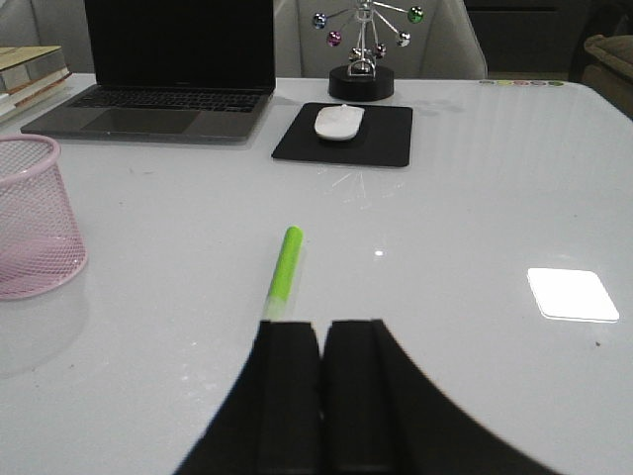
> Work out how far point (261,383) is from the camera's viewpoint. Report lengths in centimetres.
approximately 9 cm
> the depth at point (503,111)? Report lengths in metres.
approximately 0.71 m
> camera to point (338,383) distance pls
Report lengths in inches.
approximately 4 in
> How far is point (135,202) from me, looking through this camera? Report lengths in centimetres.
approximately 50 cm
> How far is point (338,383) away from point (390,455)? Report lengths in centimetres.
approximately 2 cm
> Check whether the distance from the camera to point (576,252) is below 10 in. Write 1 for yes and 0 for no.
0
